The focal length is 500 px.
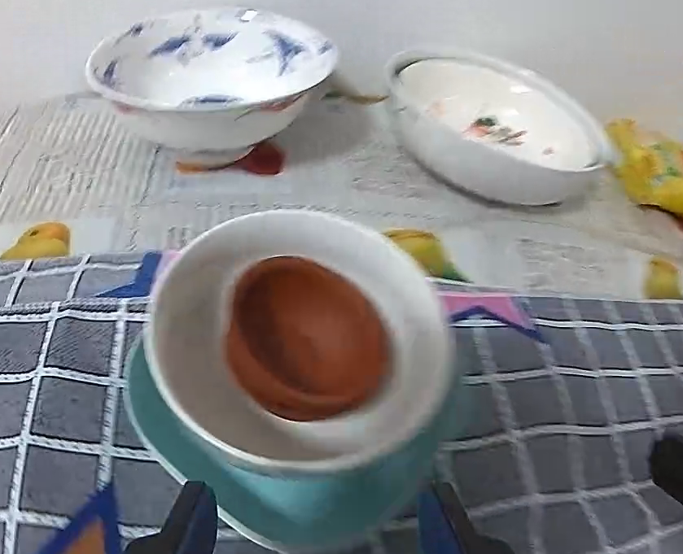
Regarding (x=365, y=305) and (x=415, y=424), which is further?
(x=365, y=305)

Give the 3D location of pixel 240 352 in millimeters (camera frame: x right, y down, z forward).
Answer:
(-39, 29, 190)

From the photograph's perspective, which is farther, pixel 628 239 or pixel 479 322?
pixel 628 239

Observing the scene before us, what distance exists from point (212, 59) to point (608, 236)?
37.9 cm

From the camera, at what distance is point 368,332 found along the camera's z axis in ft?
0.737

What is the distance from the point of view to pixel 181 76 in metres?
0.398

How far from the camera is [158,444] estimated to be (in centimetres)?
18.9

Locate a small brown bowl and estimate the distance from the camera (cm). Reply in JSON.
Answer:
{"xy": [310, 339], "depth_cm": 22.6}

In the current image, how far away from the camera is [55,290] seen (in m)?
0.263

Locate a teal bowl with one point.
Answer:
(317, 493)

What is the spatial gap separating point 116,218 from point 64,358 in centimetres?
11.9

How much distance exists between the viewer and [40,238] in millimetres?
295

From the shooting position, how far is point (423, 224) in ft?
1.180

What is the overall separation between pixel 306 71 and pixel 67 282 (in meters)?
0.238

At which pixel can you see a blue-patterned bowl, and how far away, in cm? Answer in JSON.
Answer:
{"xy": [209, 76], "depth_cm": 40.7}

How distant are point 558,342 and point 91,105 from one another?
0.438 m

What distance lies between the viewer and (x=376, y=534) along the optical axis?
0.211 m

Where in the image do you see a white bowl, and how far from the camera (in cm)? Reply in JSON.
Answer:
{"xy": [194, 362], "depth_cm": 18.7}

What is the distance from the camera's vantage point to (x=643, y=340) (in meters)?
0.328

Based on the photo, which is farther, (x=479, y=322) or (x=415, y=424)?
(x=479, y=322)

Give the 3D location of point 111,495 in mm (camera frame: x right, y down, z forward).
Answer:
(-106, 97, 197)
